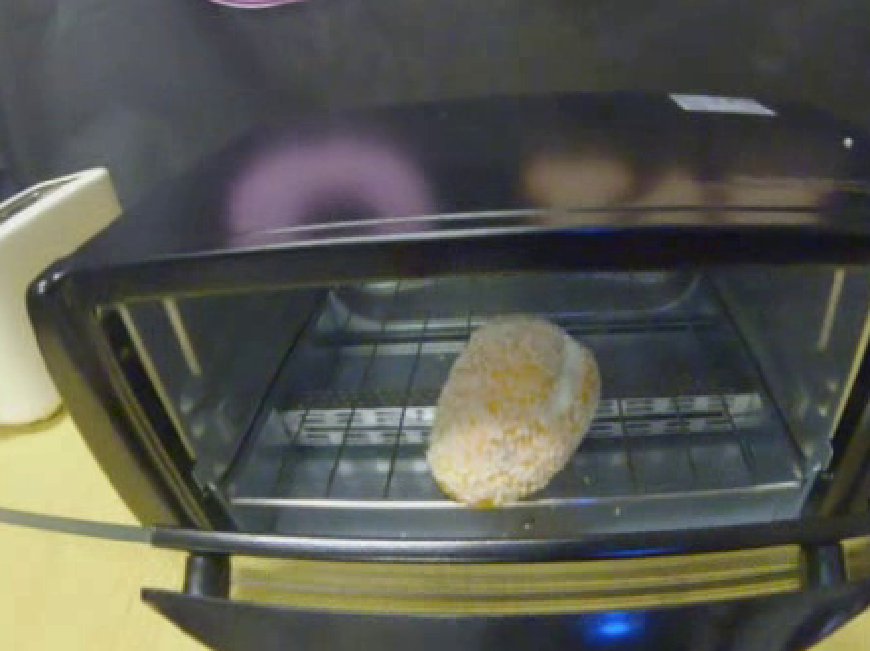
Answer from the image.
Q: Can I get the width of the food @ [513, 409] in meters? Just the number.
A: 0.054
